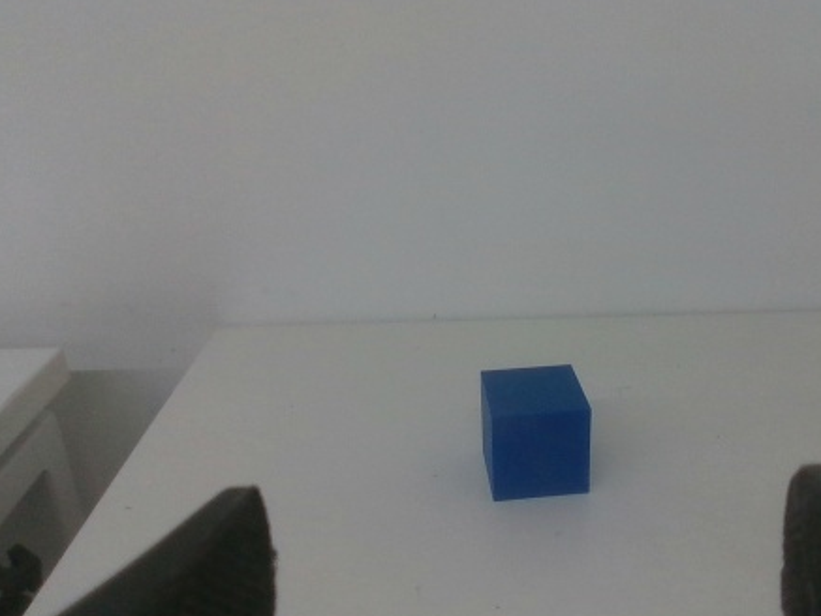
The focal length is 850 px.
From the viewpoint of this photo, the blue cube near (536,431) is 17.3 in away.
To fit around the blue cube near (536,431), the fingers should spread 2.2 in.
